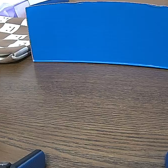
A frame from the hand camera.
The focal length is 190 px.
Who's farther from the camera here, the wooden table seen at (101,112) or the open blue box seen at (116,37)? open blue box
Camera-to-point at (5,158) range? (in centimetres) 15.5
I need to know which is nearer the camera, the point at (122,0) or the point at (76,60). point at (76,60)
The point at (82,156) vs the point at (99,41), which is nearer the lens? point at (82,156)
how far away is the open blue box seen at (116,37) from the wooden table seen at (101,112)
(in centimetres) 12.9
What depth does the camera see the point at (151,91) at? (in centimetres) 23.2
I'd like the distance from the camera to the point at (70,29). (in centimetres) 28.5
